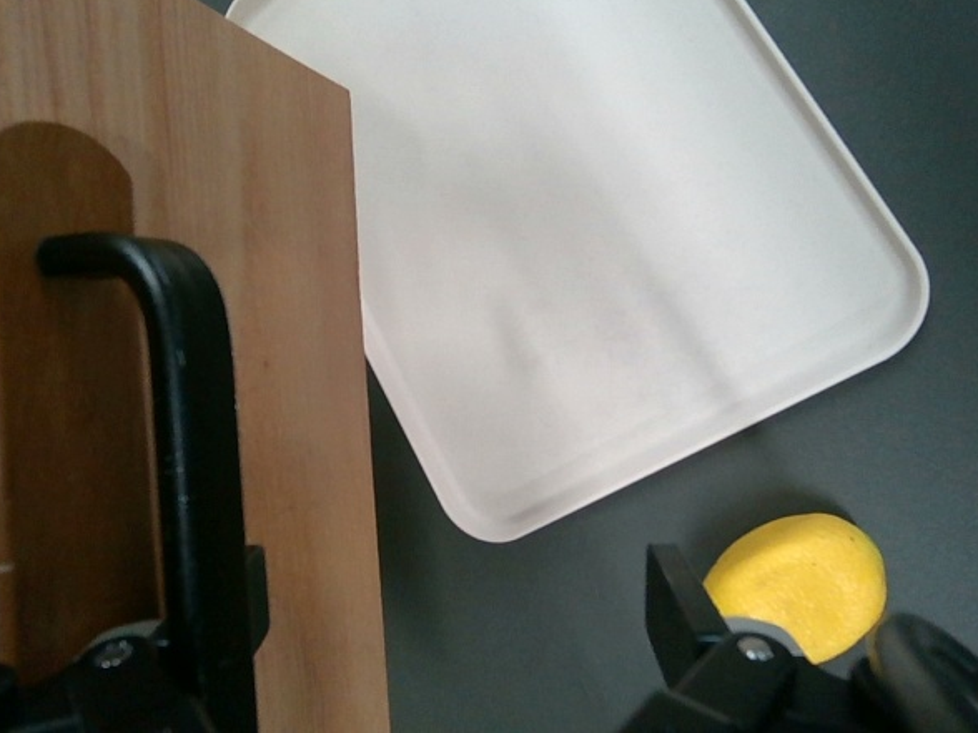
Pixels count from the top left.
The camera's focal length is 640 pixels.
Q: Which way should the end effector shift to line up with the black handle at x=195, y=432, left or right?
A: Looks like left.
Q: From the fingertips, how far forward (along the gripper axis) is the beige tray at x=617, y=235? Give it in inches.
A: Around 7.6 in to go.
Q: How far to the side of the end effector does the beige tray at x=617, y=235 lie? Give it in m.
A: Just about 0.074 m to the right.
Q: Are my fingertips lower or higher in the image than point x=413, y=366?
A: In the image, the fingertips appear lower than point x=413, y=366.
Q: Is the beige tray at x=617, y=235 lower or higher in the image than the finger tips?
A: In the image, the beige tray at x=617, y=235 appears higher than the finger tips.
